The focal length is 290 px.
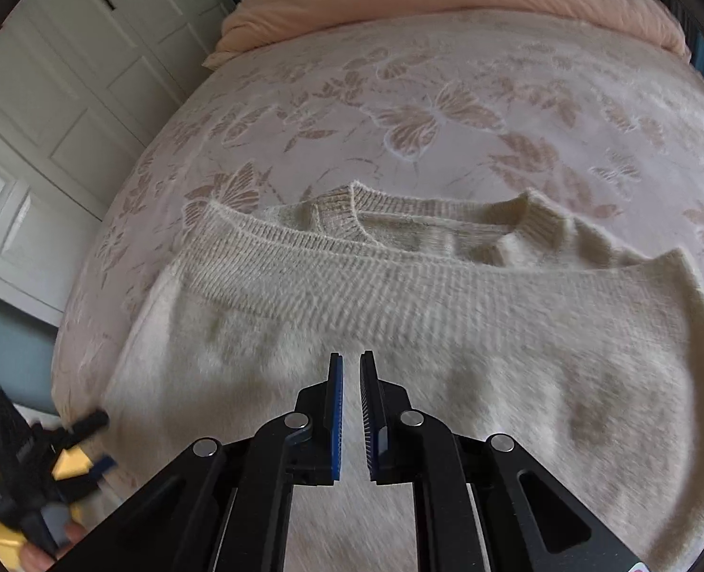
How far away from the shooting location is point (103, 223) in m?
0.415

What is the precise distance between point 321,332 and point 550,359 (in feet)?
0.454

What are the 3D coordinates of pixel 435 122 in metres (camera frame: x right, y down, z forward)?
(0.080, -0.156, 0.242)

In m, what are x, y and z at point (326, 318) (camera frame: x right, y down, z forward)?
(-0.016, 0.020, 0.182)

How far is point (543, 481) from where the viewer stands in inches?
1.87

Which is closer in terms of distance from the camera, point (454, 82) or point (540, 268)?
point (540, 268)

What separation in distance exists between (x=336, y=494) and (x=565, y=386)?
0.474ft

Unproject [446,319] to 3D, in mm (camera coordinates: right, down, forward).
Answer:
(53, 19, 160)

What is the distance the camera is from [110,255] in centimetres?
34.6

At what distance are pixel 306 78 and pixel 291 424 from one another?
0.481 meters

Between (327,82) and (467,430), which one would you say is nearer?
(467,430)

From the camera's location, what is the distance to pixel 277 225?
22.9 cm

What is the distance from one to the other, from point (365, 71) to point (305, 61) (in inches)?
7.17

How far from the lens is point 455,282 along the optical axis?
6.69 inches

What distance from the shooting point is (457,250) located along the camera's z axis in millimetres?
180

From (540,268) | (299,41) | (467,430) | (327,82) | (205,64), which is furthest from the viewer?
(205,64)

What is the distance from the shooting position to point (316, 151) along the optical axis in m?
0.271

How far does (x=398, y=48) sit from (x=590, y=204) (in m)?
0.391

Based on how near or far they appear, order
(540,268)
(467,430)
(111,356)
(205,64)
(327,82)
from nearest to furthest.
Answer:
1. (467,430)
2. (540,268)
3. (111,356)
4. (327,82)
5. (205,64)

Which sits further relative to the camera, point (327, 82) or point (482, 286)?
point (327, 82)

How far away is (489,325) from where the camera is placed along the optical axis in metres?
0.151

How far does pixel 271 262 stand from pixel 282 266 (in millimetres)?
11

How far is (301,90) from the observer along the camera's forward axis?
0.359 metres
